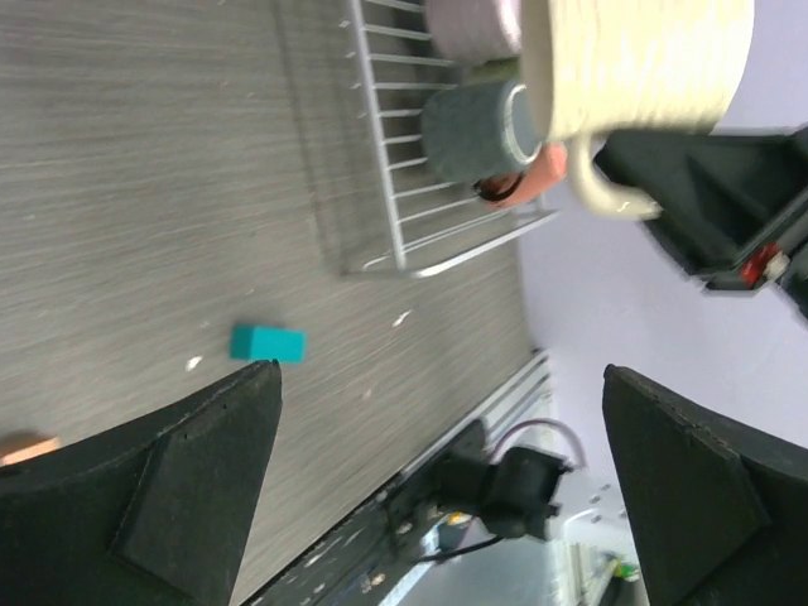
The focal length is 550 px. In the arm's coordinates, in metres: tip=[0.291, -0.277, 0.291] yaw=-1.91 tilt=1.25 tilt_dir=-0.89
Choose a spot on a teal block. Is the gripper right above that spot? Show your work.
Teal block: at (267, 341)
Where the gripper would land: (25, 355)
Offset right in the image ~ 0.141 m
Offset up in the image ~ 0.008 m
Image right, in the arm's axes = (cos(yaw), sin(yaw)) = (cos(-1.91), sin(-1.91)) = (-0.333, -0.943)
Image up, in the arm's axes = (-sin(yaw), cos(yaw)) = (0.943, -0.333)
Move = offset right * image right + offset up * image up = 0.141 * (-0.333, -0.943) + 0.008 * (0.943, -0.333) = (-0.039, -0.136) m
Goal = tip + move = (0.291, -0.277) + (-0.039, -0.136) = (0.252, -0.413) m
Distance to move = sqrt((-0.039)**2 + (-0.136)**2) = 0.141 m
Lined up (within 0.02 m)? 0.141 >= 0.02, so no
